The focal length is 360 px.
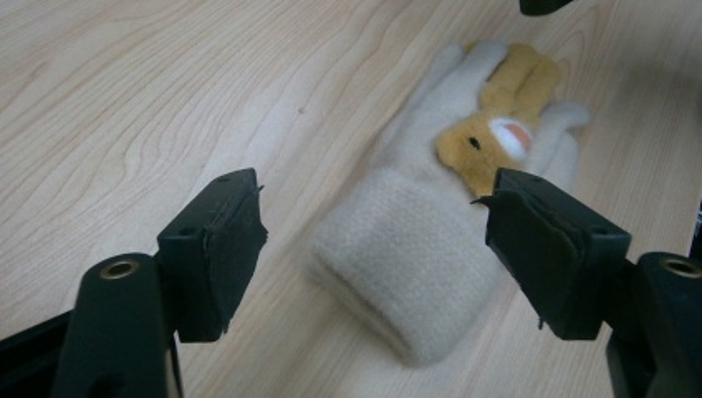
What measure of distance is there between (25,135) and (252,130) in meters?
0.11

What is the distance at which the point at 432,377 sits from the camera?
0.16 meters

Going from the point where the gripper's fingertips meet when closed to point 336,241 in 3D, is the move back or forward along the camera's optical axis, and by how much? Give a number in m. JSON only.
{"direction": "forward", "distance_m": 0.033}

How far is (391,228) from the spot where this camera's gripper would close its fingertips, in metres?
0.03

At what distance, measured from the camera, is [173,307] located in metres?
0.07

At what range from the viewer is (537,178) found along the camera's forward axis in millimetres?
94

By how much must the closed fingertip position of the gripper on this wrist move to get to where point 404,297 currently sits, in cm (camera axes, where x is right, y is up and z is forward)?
(1.1, -3.2, 2.9)

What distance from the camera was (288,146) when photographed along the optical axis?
19.5cm

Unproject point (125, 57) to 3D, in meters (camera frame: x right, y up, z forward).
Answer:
(-0.127, 0.079, 0.200)

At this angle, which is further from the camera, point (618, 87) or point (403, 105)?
point (618, 87)

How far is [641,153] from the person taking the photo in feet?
0.79

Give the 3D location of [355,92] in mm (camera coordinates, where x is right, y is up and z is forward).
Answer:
(3, 65, 218)

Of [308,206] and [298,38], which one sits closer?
[308,206]

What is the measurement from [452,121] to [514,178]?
0.281 ft

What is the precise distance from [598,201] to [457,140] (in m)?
0.13

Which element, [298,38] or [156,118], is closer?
[156,118]

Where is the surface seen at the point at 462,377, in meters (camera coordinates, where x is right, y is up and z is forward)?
(0.052, -0.082, 0.163)

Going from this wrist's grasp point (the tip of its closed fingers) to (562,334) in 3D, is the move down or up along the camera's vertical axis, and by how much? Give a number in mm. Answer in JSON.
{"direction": "down", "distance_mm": 22}

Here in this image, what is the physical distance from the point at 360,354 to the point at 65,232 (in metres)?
0.14

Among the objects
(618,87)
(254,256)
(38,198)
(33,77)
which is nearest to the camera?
(254,256)

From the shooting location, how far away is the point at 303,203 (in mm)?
183

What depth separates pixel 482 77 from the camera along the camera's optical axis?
19.9cm

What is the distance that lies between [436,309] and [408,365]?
37mm

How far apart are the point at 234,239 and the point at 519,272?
0.07m

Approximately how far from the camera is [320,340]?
159mm

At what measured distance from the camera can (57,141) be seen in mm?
173

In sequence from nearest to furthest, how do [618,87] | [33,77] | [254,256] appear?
1. [254,256]
2. [33,77]
3. [618,87]
